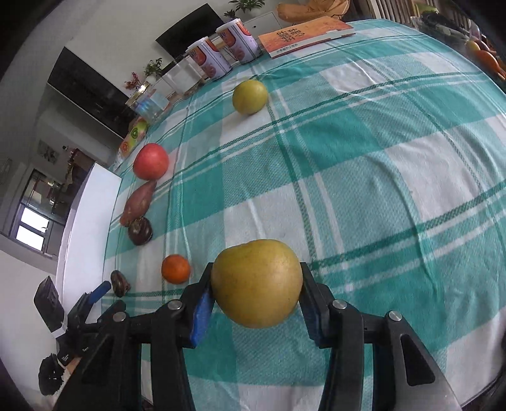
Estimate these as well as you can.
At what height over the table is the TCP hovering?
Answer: 1.1in
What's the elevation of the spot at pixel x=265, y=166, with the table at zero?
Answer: 0.0in
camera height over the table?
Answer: 5.7in
